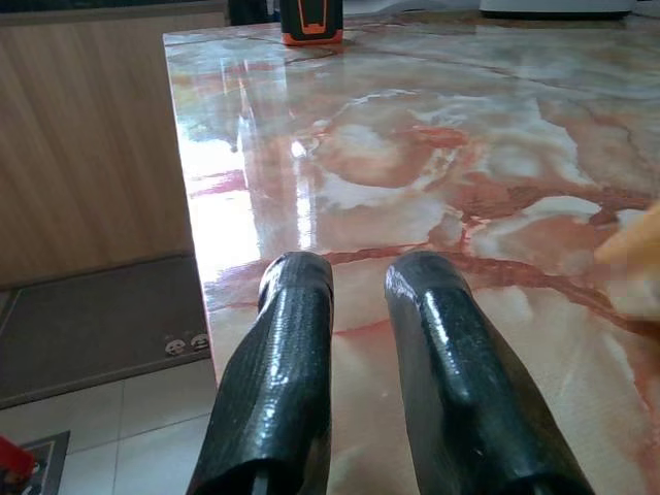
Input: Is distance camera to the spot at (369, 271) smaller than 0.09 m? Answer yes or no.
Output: No.
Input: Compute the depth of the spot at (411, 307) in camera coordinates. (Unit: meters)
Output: 0.080 m.
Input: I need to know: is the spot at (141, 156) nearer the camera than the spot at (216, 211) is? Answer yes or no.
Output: No.
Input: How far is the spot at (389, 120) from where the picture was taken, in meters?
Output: 0.300 m.
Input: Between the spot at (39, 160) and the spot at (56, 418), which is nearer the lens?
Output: The spot at (56, 418).
